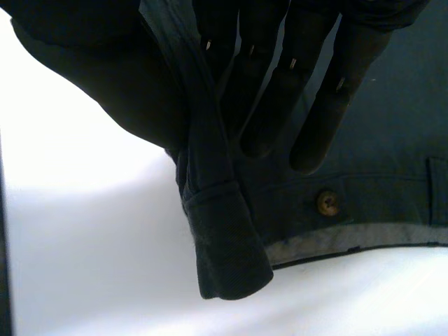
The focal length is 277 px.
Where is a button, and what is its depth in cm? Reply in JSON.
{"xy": [327, 203], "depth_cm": 21.4}
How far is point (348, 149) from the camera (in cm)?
22.2
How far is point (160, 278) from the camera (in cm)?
20.3
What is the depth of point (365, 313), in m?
0.201
